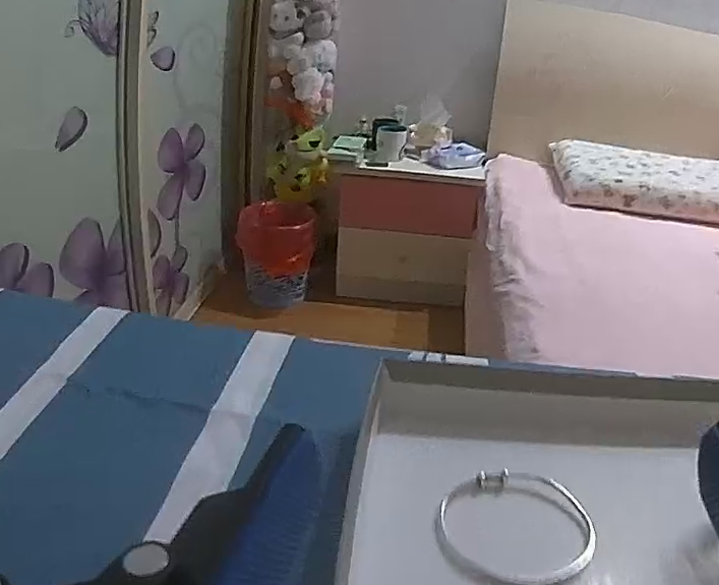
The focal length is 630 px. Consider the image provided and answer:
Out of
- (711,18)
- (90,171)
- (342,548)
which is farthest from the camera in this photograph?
(711,18)

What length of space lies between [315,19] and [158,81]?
62.0cm

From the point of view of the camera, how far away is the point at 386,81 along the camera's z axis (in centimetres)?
211.4

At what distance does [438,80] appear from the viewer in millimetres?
2084

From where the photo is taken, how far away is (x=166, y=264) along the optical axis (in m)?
1.72

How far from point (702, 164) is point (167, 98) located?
169.5 cm

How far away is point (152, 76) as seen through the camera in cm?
146.2

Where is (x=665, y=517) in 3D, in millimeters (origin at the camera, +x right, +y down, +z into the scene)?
(145, 113, 267)

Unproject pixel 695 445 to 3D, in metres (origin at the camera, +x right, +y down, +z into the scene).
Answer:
(0.188, 0.090, 0.313)

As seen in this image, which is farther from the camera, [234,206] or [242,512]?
[234,206]

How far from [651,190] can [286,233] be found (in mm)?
1095

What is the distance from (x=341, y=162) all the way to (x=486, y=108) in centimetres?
57.7

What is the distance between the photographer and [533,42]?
1.92 metres

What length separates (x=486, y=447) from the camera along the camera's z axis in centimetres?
32.1

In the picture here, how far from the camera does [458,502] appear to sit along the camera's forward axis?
11.20 inches

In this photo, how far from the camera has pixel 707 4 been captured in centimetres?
179.8

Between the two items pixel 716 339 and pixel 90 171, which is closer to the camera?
pixel 716 339
